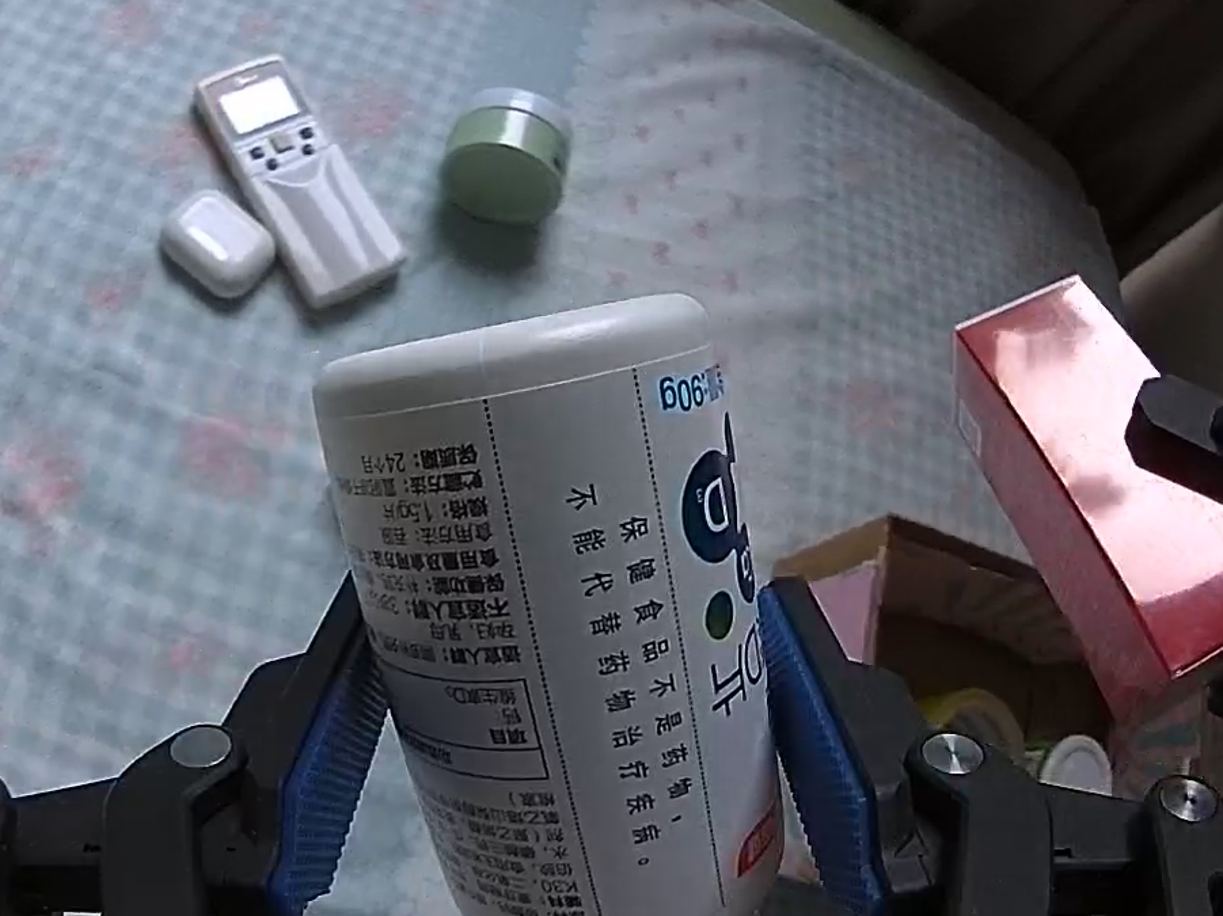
1. After spinning the image half a turn, is the white earbud case at (x=217, y=246) on the left-hand side?
No.
2. With col = int(2 * x / width), which index would the white remote get, column 1 or column 0?
Column 0.
3. Counting objects from the left edge of the photo, would the green jar be counted before the white remote?
No.
4. To drag the white earbud case at (x=217, y=246) toward the middle of the image, which side of it do you hold, right or left?
Right.
5. If the camera focused exactly on the green jar, would the white supplement bottle at (x=568, y=637) be blurred because it lies behind the focus or in front of the focus?
In front of the focus.
6. If you covered the left half of this photo with your hand, would most of the carton at (x=1111, y=487) still be visible?
Yes.
